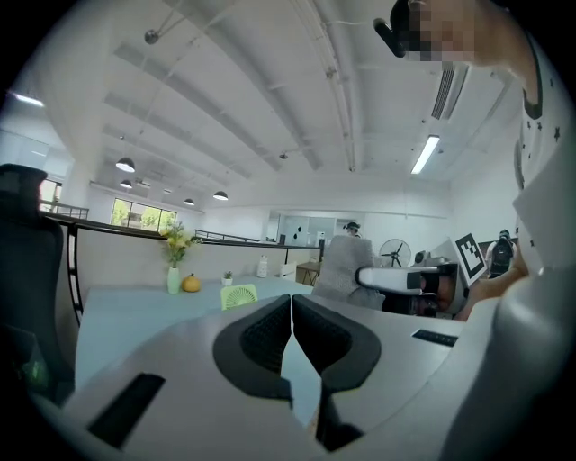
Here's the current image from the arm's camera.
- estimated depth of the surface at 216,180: 5058 mm
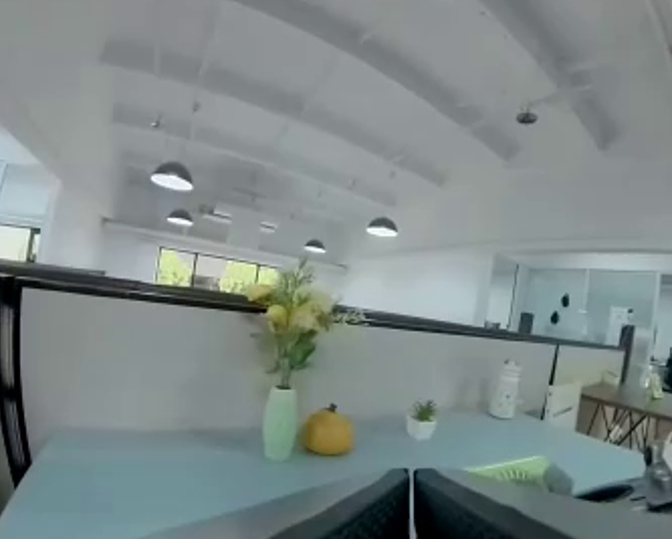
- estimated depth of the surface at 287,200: 5979 mm
